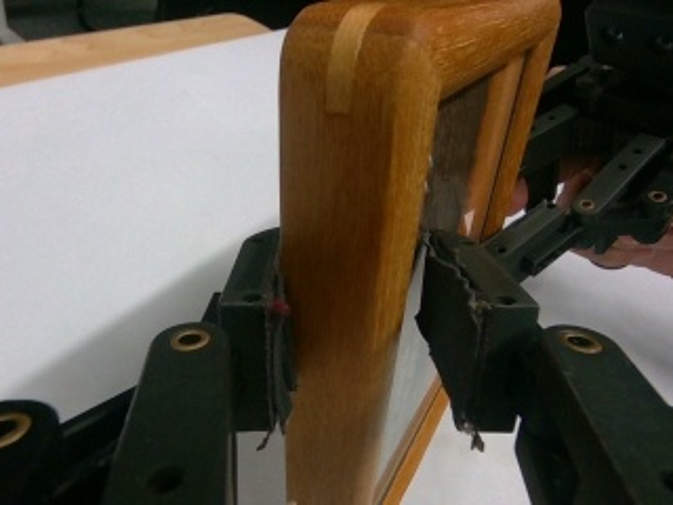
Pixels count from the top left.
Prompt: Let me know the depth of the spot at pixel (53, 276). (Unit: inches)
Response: Its depth is about 8.0 inches.

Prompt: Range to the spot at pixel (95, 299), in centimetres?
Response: Roughly 20.3 centimetres.

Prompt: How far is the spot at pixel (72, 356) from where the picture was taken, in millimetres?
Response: That's 182 millimetres.

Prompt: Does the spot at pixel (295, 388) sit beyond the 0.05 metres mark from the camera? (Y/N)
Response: Y

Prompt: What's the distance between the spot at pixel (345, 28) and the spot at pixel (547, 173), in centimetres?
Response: The distance is about 18.6 centimetres.

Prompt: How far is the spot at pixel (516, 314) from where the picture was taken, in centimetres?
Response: 7.1 centimetres from the camera.

